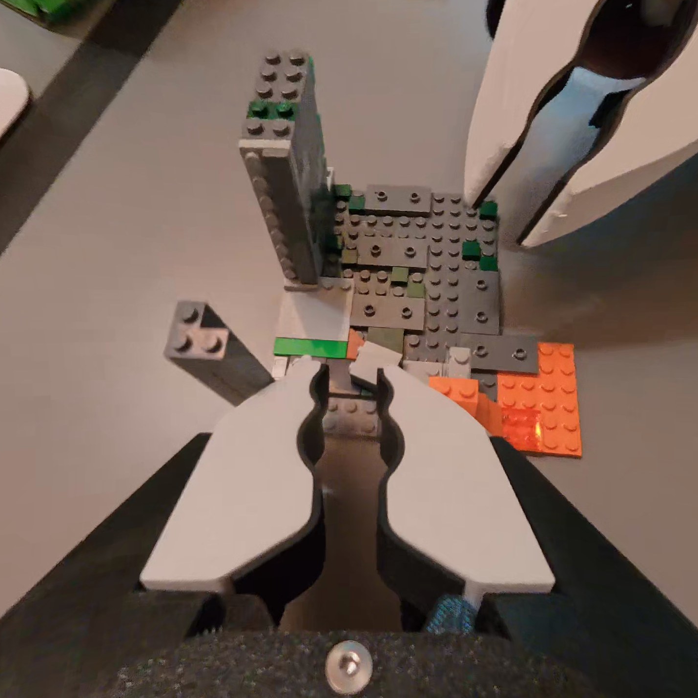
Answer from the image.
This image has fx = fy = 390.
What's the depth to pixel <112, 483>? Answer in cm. Depth: 15.8 centimetres.
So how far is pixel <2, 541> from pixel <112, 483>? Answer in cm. I get 4.6 centimetres.
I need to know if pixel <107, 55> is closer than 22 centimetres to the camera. No
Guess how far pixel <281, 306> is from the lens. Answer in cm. I'd estimate 18.6 centimetres.
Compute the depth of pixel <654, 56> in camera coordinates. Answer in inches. 6.2 inches, roughly.
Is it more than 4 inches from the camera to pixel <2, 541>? Yes
